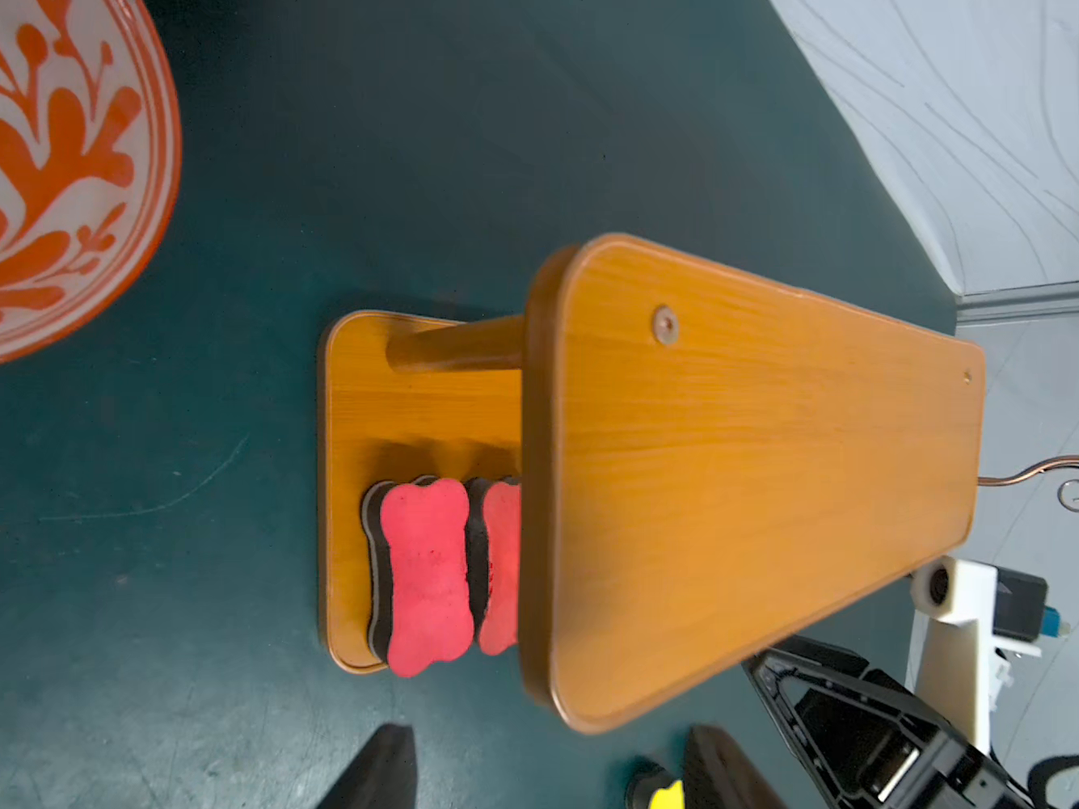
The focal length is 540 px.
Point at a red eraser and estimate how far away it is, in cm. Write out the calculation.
Position in the image: (411, 516)
Edge pixels: (414, 483), (422, 671)
Apparent size = √((422 - 414)² + (671 - 483)²) = 188 px
True size ≈ 6.9 cm
Depth = focal length × true size / apparent size = 540 × 6.9 / 188 = 19.8 cm
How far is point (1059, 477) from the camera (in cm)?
64.2
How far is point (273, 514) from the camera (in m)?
0.201
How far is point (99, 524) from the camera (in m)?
0.169
